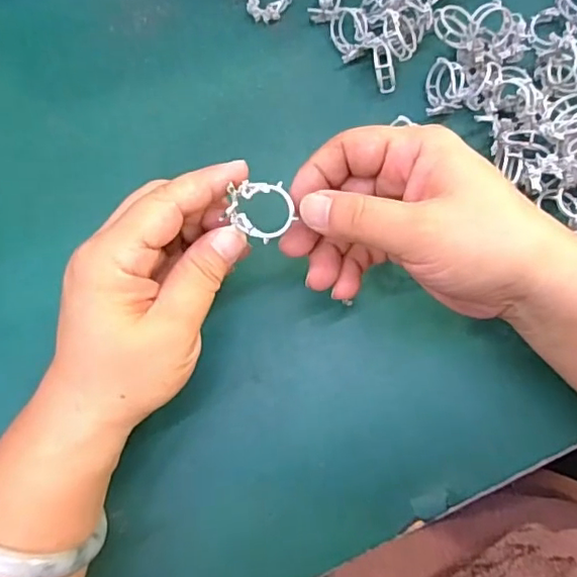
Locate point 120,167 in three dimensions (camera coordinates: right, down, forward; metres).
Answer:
(-0.101, -0.076, 0.337)

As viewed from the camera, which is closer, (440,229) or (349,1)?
(440,229)

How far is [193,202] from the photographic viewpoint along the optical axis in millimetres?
236

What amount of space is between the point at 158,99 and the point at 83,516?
233 millimetres

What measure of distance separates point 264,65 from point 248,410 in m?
0.208

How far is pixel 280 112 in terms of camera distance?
33.6cm

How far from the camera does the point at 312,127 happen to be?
33.3 cm

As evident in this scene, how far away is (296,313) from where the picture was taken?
312mm

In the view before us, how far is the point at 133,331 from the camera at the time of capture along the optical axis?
0.227 m

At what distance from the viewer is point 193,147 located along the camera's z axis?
0.335 metres

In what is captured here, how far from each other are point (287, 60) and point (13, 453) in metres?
0.261

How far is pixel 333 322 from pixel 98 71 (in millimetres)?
218

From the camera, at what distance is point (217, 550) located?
288 mm

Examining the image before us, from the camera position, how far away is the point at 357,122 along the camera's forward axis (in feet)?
1.095

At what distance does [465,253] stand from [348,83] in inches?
6.69

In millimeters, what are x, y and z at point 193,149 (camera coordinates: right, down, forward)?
(-57, -87, 334)

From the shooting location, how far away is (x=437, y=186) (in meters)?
0.226

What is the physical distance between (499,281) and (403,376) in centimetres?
9.5

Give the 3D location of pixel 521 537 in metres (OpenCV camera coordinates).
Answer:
(0.097, 0.100, 0.248)
